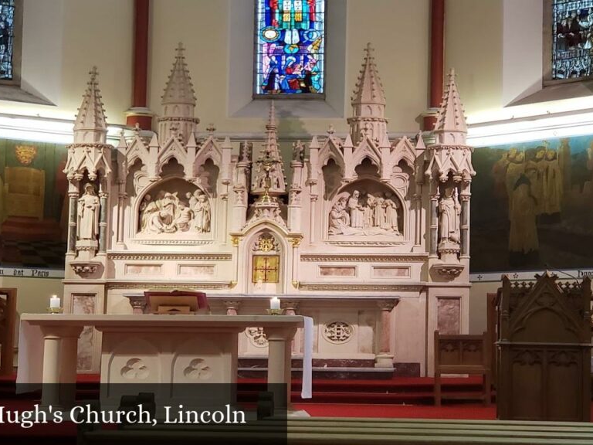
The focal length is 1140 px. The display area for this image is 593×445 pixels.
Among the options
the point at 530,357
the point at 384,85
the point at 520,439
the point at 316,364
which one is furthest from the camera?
the point at 384,85

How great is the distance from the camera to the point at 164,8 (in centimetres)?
1958

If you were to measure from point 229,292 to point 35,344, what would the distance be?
4555 millimetres

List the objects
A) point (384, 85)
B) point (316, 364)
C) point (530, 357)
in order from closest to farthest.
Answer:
point (530, 357) < point (316, 364) < point (384, 85)

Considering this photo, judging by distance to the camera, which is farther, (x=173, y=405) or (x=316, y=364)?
(x=316, y=364)

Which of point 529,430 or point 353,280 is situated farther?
point 353,280

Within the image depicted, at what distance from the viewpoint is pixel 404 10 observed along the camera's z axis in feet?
63.5

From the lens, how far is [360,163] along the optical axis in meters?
16.6

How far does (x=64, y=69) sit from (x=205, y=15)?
2595 millimetres

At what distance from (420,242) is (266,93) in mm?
4702

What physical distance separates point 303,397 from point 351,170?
484 cm

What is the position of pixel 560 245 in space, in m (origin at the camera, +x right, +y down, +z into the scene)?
(4.09, 0.35, 17.52)

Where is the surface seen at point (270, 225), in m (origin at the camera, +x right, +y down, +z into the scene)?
(-0.37, 0.04, 16.41)

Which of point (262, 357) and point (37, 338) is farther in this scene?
point (262, 357)

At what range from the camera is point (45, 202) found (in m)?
18.4

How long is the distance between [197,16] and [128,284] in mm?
5391

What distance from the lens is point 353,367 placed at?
1566 centimetres

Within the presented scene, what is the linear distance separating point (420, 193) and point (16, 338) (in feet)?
21.4

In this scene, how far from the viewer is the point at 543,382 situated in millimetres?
10766

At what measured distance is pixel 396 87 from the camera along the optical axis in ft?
63.1

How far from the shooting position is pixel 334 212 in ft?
54.8

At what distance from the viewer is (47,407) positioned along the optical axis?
11.3 meters

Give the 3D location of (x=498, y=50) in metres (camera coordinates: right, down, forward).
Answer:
(3.33, -2.83, 18.71)
